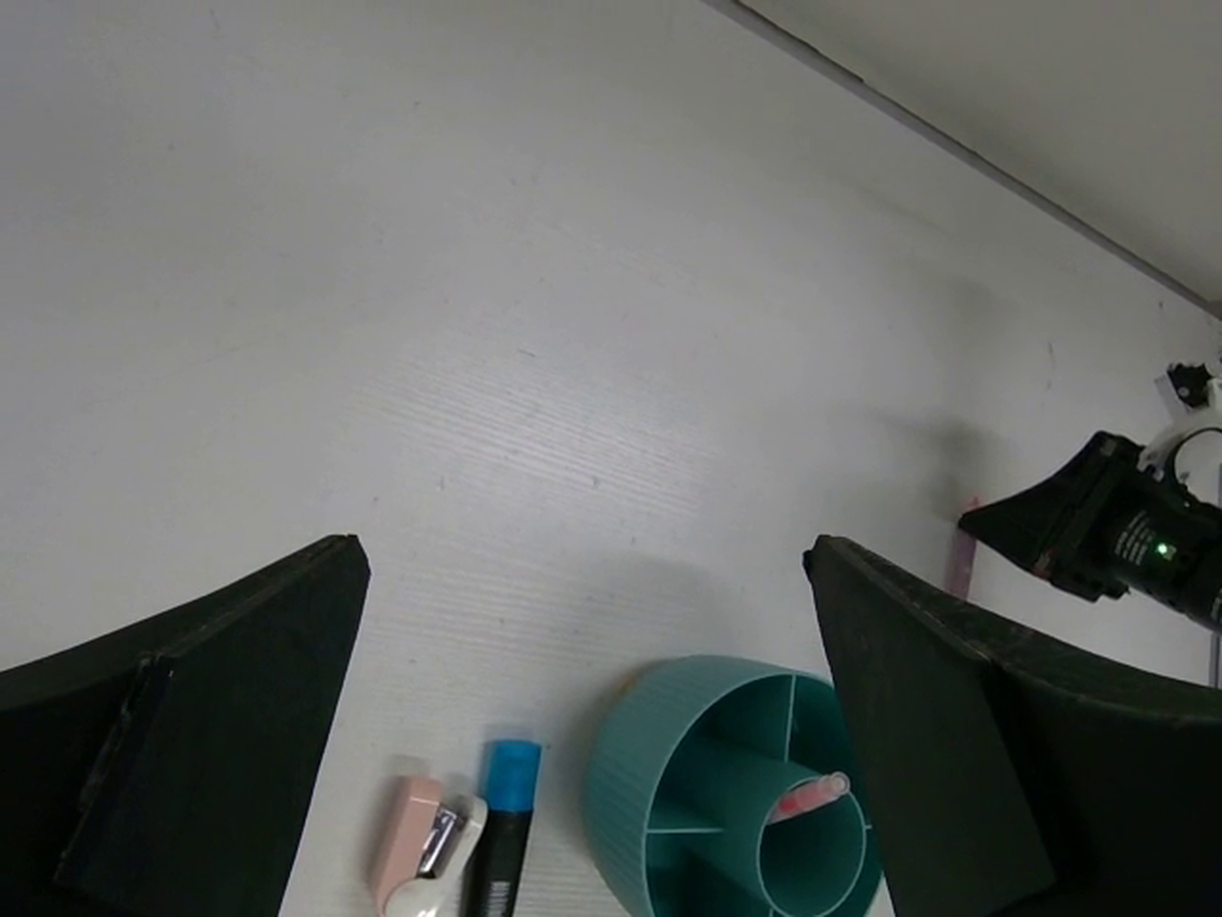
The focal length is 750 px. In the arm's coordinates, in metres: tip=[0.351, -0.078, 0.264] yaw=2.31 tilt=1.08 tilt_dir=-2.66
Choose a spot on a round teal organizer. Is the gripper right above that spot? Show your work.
Round teal organizer: pixel (711, 736)
Spot straight below the gripper: (387, 563)
Gap right in the picture ≈ 0.169 m
Gap up in the picture ≈ -0.094 m
Picture right, in the arm's axes = (cos(yaw), sin(yaw)) = (cos(2.31), sin(2.31)) = (-0.674, 0.739)
Picture up, in the arm's axes = (-sin(yaw), cos(yaw)) = (-0.739, -0.674)
Move = gap right × picture right + gap up × picture up = 0.169 × (-0.674, 0.739) + (-0.094) × (-0.739, -0.674) = (-0.044, 0.188) m
New position = tip + move = (0.351, -0.078) + (-0.044, 0.188) = (0.307, 0.110) m
Length of the move = √((-0.044)² + 0.188²) = 0.193 m
Lined up (within 0.02 m)? 0.193 ≥ 0.02, so no
